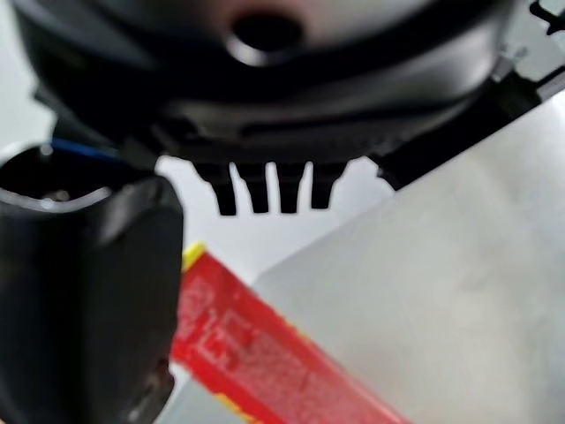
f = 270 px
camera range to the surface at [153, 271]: 7.1 cm.
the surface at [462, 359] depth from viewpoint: 19.1 cm.
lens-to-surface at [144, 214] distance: 6.2 cm.
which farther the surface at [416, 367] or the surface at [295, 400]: The surface at [416, 367].
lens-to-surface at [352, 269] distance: 45.4 cm.
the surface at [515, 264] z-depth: 21.1 cm.
